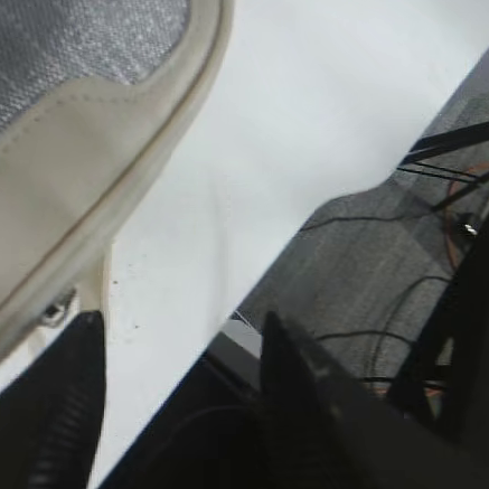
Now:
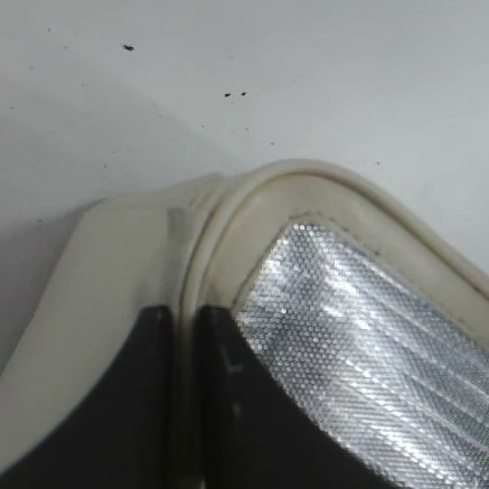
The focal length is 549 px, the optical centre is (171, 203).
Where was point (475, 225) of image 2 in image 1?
[278, 86]
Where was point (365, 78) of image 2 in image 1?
out of view
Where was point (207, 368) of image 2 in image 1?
on the gripper
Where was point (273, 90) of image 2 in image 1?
out of view
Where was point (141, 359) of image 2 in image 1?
on the gripper
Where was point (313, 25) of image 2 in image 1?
out of view
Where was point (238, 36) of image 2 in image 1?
out of view
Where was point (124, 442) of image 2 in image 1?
on the gripper
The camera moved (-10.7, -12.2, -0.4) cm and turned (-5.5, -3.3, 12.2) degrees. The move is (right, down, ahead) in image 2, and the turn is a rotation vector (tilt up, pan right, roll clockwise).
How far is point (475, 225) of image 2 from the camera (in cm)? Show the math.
Same point in image 1: (278, 86)
Lens distortion: small
Without the rotation = (278, 86) rotated by (5.5, 3.3, -12.2) degrees = (280, 4)
Parallax in y = 4 - 225 = -221 px
Pixels from centre = 4 - 203 = -199 px
Depth = (focal length * move down - pixels from centre * move ahead) / parallax = (549 * (-12.2) - (-199) * (-0.4)) / (-221) = (-6697.8 - 79.6) / (-221) = -6777.4 / (-221) = 30.7 cm
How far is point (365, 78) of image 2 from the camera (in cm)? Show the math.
Same point in image 1: out of view, so can't triangulate
Depth by eye: about 29.3 cm
